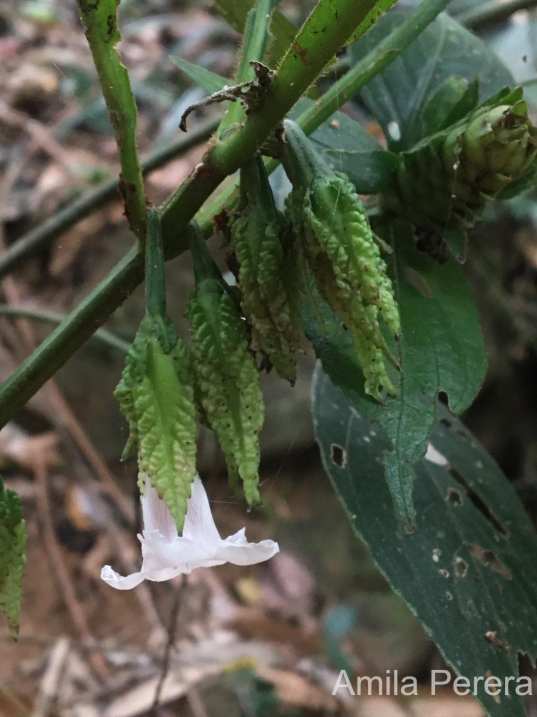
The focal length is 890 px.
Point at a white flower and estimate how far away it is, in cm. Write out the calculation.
Location: (188, 545)
Endpoints: (105, 565), (277, 544)
Apparent size = √((277 - 105)² + (565 - 544)²) = 173 px
True size ≈ 2.7 cm
Depth = focal length · true size / apparent size = 890 · 2.7 / 173 = 13.9 cm
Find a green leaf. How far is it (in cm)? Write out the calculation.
Location: (420, 359)
Endpoints: (405, 527), (407, 226)
Apparent size = √((407 - 405)² + (527 - 226)²) = 301 px
True size ≈ 6.0 cm
Depth = focal length · true size / apparent size = 890 · 6.0 / 301 = 17.7 cm
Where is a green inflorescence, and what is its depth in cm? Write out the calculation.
Location: (343, 254)
Endpoints: (289, 121), (394, 394)
Apparent size = √((394 - 289)² + (394 - 121)²) = 292 px
True size ≈ 4.7 cm
Depth = focal length · true size / apparent size = 890 · 4.7 / 292 = 14.3 cm
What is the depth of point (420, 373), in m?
0.173
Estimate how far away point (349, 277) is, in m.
0.140
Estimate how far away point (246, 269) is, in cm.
14.7
